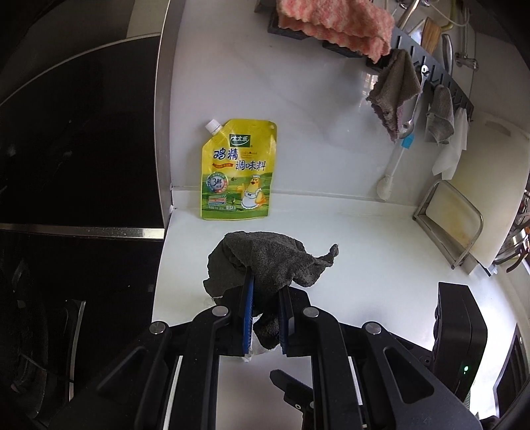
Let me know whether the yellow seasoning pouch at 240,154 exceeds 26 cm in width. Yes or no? No
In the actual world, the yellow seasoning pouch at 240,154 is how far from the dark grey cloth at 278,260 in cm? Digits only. 25.1
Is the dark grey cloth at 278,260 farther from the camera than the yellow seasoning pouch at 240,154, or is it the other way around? yellow seasoning pouch
